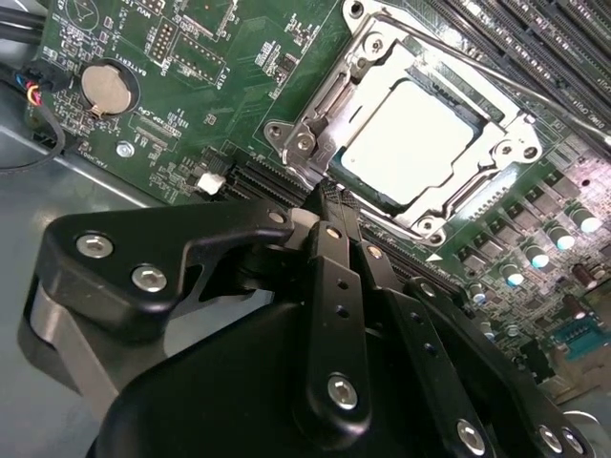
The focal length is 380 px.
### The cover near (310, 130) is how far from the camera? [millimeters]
156 millimeters

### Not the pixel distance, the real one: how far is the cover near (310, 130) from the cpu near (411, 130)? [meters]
0.041 meters

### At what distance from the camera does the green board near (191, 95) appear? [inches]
6.2 inches

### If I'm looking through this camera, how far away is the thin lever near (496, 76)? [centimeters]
14.3 centimeters

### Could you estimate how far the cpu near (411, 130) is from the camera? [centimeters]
15.0 centimeters

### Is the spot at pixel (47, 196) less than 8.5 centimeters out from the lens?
nope

